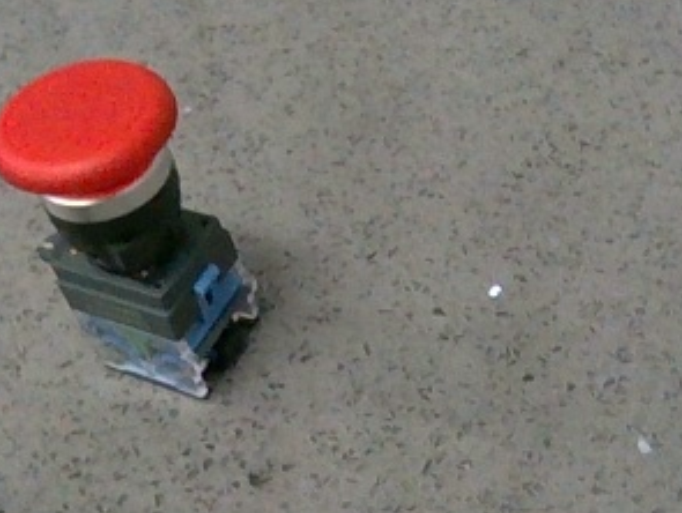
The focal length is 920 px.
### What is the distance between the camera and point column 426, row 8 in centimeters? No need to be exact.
around 34 centimetres

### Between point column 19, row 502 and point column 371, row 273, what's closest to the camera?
point column 19, row 502

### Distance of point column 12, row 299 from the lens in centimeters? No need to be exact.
around 27 centimetres

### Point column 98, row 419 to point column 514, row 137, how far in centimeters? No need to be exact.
around 15 centimetres

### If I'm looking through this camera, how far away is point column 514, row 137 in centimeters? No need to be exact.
around 29 centimetres

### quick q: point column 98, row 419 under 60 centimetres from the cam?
yes

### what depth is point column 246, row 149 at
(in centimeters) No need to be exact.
around 30 centimetres

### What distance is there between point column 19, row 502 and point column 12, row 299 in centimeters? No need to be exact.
around 7 centimetres

